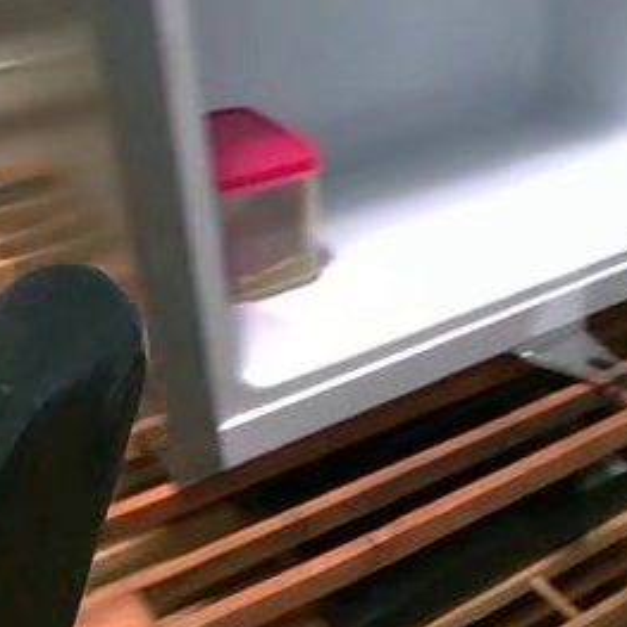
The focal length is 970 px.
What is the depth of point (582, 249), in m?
0.518
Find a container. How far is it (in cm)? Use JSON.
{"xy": [265, 163], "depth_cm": 46.0}
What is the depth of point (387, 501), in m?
0.430
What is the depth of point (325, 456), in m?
0.464
